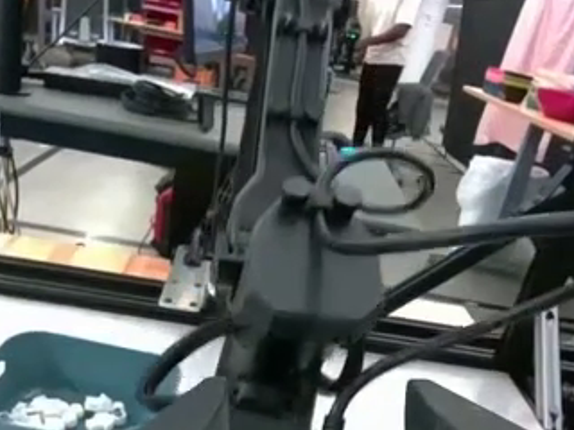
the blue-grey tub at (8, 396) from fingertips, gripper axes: 22.8 cm to the left / 18.4 cm down / 33.1 cm forward
